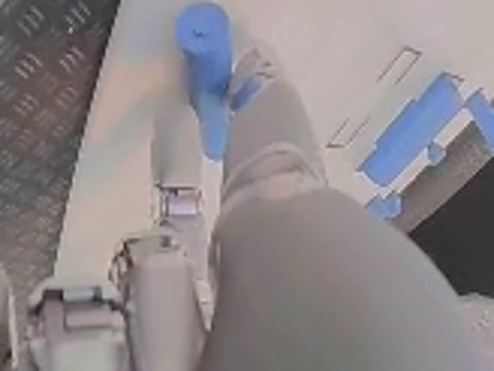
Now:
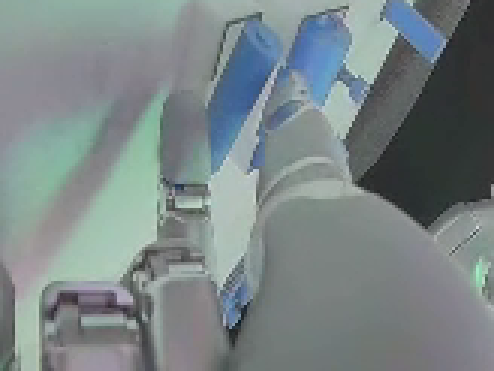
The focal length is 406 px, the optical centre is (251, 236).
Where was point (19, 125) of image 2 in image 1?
[270, 38]
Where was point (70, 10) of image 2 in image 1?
out of view
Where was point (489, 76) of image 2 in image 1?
out of view
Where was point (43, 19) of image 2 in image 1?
out of view
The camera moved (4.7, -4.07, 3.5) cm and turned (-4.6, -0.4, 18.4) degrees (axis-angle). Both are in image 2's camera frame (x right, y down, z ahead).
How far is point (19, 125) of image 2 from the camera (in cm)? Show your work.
Same point in image 1: (270, 38)
Lens distortion: too large to triangulate
Depth ≈ 9.1 cm
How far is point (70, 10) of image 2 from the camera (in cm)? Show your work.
Same point in image 1: out of view, so can't triangulate
Depth ≈ 8.4 cm
